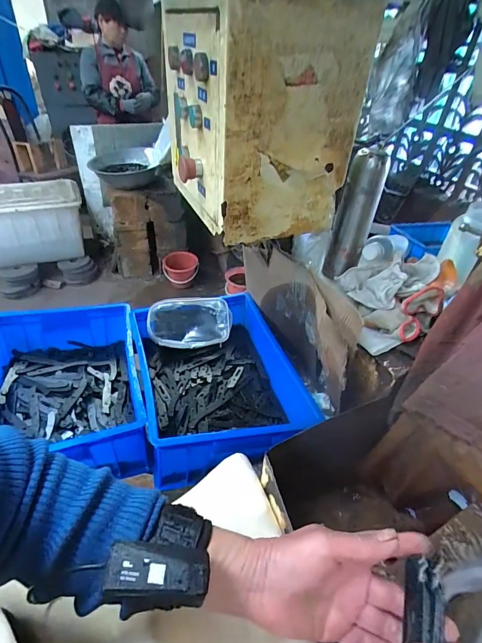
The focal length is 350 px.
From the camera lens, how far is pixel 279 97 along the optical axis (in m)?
0.443

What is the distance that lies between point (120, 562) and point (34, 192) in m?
2.548

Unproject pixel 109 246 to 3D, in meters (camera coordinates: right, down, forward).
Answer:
(-0.920, -0.525, 2.439)

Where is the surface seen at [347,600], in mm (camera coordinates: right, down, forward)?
(89, 233, 296)

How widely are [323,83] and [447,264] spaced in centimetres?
38.2

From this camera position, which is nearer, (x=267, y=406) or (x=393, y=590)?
(x=393, y=590)

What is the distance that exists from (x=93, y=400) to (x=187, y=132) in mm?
547

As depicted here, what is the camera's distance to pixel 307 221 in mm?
570

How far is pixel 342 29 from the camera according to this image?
0.427 meters

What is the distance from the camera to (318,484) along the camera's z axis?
2.099 ft

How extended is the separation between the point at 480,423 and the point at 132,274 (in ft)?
6.985

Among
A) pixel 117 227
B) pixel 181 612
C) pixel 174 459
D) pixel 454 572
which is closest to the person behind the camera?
pixel 181 612

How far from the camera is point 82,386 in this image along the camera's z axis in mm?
729

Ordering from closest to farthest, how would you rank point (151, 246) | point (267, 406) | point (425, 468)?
point (425, 468) → point (267, 406) → point (151, 246)

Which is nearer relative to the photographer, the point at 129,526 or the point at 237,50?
the point at 129,526

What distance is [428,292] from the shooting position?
1.790 ft

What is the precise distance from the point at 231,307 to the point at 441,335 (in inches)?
20.58

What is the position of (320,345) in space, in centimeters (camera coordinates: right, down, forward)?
(13.1, 4.0, 59.0)

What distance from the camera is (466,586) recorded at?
403mm

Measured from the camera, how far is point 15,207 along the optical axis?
2.011 metres

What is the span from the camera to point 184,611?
1.172ft

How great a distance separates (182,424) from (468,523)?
46.8 cm
